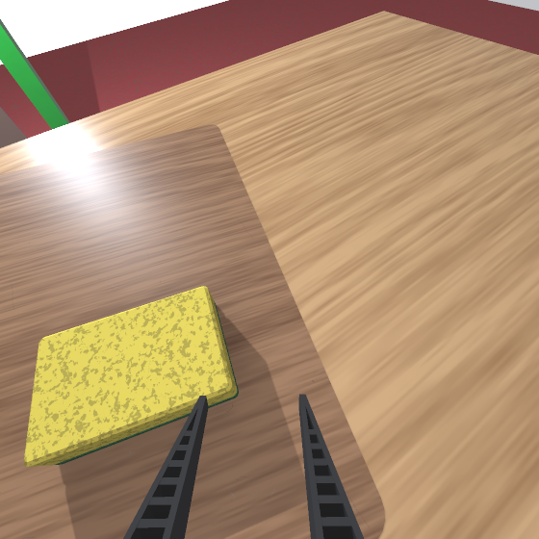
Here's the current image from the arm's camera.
Could you estimate how far the sponge at pixel (126,376) is from the fingertips of the gripper?
1) 4.8 cm
2) 23.0 cm
3) 8.1 cm
4) 13.6 cm
3
How far apart sideways are the gripper tips and point (529,269), and in what direction?
1) right: 21.0 cm
2) left: 21.0 cm
1
Shift needed to aim at point (344,286), excluding any forward motion?
1) left: 6.6 cm, up: 0.3 cm
2) right: 6.6 cm, up: 0.3 cm
2
